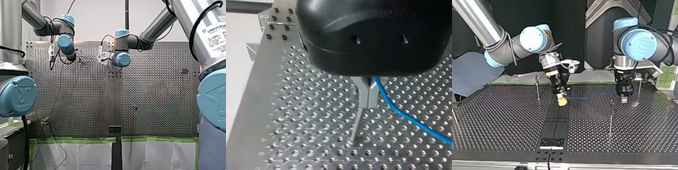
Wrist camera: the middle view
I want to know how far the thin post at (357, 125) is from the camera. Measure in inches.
The depth is 10.6 inches.
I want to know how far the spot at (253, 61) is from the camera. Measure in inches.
The depth is 17.2 inches.
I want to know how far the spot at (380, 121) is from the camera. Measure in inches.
The depth is 13.0 inches.
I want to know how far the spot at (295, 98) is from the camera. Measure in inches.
The depth is 13.8 inches.
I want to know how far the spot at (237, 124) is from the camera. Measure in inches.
The depth is 12.4 inches.
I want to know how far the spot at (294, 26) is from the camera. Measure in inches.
The depth is 18.2 inches.
